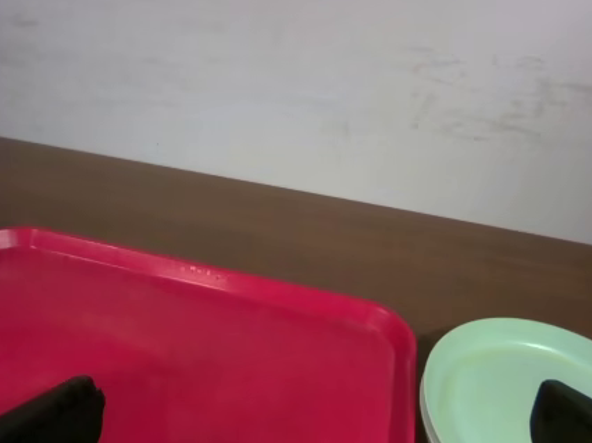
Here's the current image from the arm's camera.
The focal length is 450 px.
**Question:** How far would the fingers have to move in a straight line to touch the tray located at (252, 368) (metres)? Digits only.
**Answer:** 0.249

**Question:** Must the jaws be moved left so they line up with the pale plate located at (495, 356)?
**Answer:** no

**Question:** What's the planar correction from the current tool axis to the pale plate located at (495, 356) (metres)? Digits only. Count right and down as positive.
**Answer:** 0.142, 0.163

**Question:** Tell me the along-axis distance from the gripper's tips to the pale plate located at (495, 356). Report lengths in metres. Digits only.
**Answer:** 0.213

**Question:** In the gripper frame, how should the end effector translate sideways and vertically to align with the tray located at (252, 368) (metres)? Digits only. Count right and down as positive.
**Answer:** -0.047, 0.156

